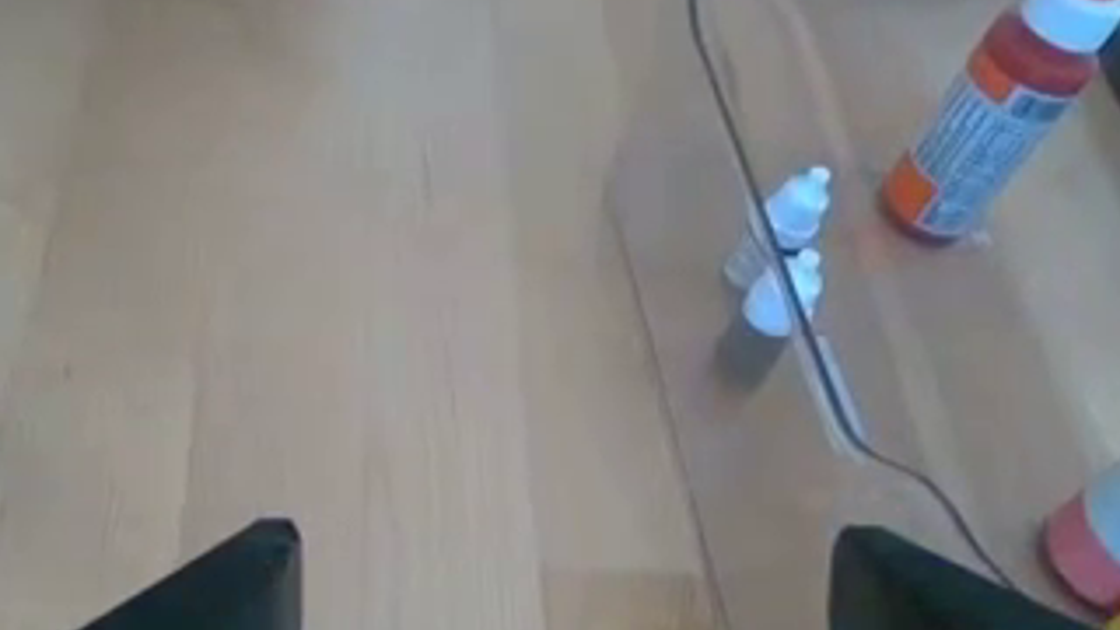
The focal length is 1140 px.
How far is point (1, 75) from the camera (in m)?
0.356
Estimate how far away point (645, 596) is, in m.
0.294
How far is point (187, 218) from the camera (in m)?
0.337
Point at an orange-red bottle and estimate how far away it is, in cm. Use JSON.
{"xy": [1034, 61], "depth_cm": 33.2}
